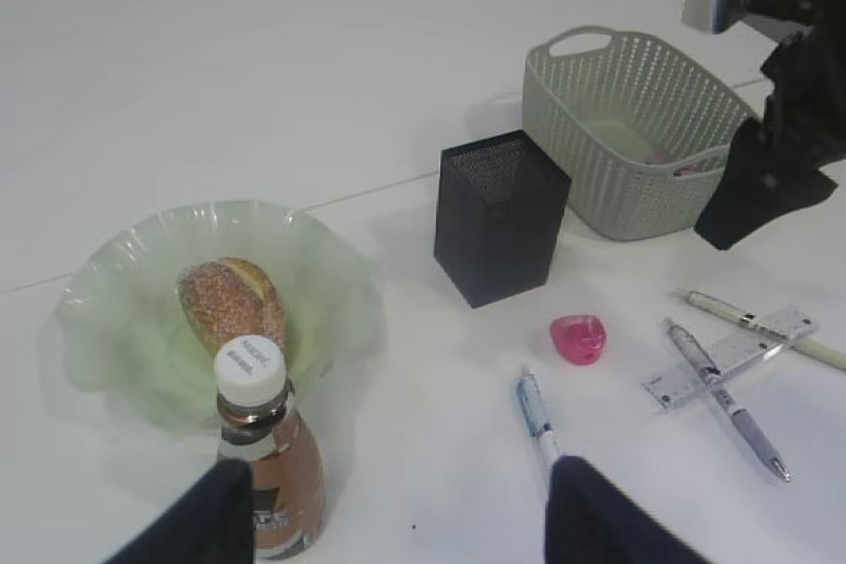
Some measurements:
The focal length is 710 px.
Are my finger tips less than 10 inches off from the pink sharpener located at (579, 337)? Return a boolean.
false
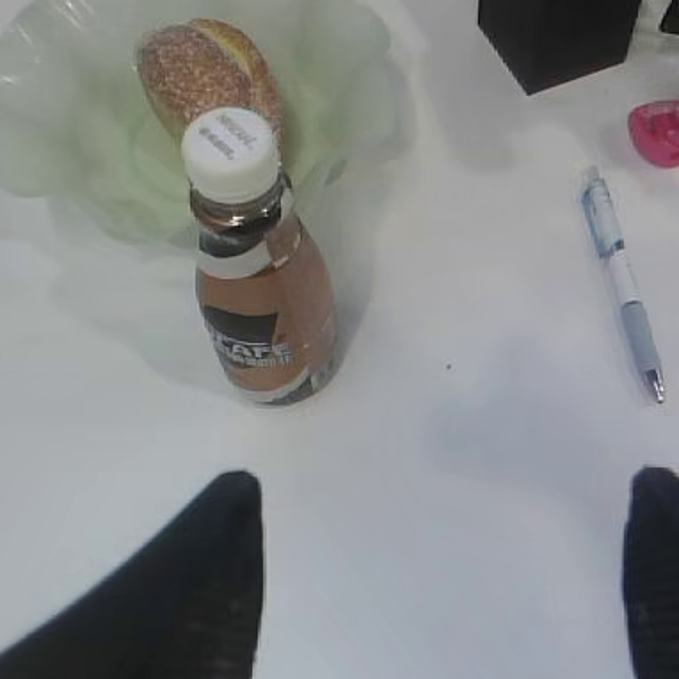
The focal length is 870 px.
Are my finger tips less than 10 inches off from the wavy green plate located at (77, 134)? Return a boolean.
false
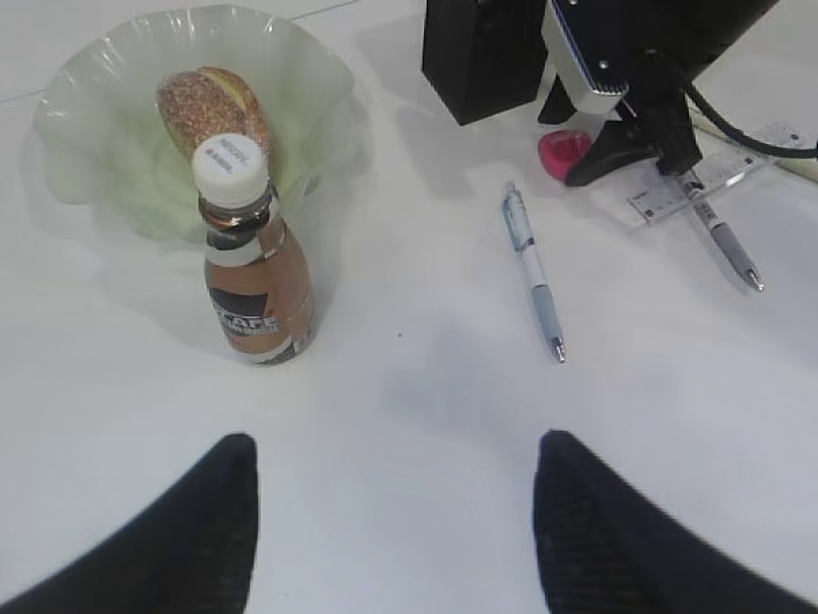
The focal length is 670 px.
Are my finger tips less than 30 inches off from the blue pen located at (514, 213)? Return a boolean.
true
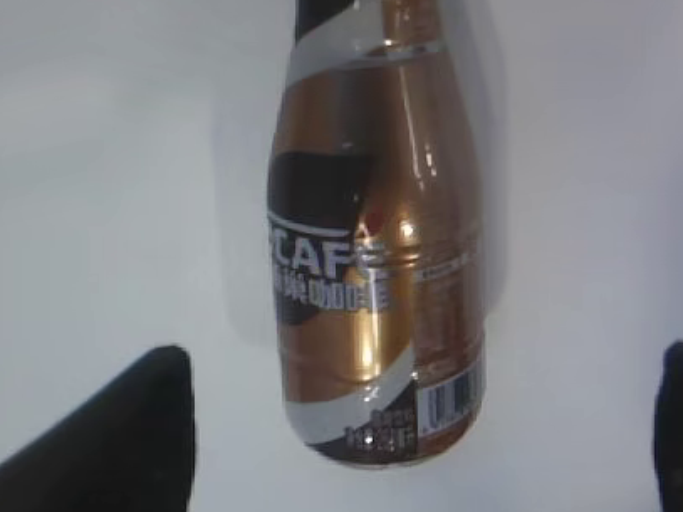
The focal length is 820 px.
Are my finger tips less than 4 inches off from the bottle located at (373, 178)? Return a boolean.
true
